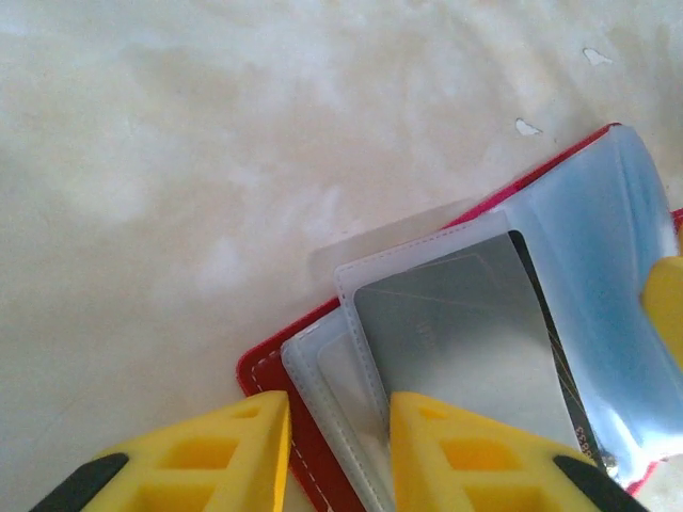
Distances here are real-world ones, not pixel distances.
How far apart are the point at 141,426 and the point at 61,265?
0.119 feet

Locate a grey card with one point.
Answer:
[459, 331]

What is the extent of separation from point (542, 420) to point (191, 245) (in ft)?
0.323

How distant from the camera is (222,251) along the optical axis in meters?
0.095

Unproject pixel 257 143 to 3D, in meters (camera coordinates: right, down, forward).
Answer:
(-0.019, -0.028, 0.102)

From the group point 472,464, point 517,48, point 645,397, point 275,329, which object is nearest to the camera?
point 472,464

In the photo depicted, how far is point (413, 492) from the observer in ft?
0.233

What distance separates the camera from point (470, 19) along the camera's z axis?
134 millimetres

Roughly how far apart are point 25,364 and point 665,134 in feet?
0.747

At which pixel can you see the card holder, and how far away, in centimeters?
(280, 386), 9.5 centimeters

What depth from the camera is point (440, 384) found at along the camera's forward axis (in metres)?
0.101

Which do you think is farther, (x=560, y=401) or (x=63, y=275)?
(x=560, y=401)

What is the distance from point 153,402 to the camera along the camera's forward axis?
3.40 inches

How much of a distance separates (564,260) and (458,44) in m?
0.075

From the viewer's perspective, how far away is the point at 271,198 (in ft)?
0.333

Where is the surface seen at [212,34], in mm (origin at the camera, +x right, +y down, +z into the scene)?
(-29, -54, 100)

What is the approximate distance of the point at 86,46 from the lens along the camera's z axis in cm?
8.9

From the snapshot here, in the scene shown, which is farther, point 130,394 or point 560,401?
point 560,401

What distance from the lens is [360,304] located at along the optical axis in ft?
0.326
